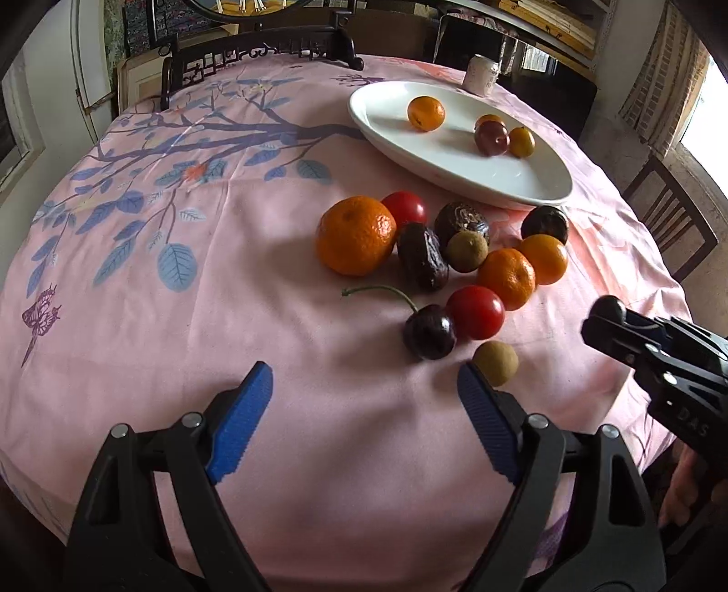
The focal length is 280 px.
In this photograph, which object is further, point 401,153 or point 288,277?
point 401,153

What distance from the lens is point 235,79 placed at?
351 mm

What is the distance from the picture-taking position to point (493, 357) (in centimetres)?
12.1

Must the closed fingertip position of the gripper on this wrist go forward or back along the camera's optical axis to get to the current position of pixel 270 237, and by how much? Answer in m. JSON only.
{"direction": "forward", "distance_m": 0.037}

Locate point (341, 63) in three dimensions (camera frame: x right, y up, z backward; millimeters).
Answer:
(-48, 473, -447)

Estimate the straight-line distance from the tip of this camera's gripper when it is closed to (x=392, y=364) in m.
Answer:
0.015

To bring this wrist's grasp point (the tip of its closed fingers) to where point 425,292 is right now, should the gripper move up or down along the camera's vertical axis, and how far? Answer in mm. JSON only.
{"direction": "up", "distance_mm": 33}

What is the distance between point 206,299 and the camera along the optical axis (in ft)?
0.456

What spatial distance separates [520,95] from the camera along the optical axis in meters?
1.560

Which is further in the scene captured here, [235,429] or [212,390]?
[212,390]

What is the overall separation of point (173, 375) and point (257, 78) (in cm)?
47.4

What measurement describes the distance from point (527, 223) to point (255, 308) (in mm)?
194

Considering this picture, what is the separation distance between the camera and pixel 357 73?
40.2 cm

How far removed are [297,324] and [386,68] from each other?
1.941 ft

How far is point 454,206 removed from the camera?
17.7 cm

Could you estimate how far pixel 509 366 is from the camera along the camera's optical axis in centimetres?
12.0

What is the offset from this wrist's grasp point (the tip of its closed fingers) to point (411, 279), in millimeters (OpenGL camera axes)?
(25, 40, -13)

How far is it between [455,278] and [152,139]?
384 millimetres

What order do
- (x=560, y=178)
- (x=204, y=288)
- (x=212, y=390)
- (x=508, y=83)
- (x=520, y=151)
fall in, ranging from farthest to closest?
1. (x=508, y=83)
2. (x=520, y=151)
3. (x=560, y=178)
4. (x=204, y=288)
5. (x=212, y=390)

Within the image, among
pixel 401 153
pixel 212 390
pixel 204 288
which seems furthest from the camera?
pixel 401 153

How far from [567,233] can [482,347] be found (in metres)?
0.130

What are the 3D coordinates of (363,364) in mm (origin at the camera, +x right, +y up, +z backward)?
(0, -36, -132)

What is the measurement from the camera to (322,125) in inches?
10.00

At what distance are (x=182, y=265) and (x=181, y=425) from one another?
0.116 m

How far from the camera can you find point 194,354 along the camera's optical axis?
0.121 meters

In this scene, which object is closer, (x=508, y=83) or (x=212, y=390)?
(x=212, y=390)

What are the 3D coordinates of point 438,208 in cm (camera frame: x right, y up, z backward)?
(5.7, 6.1, -20.2)
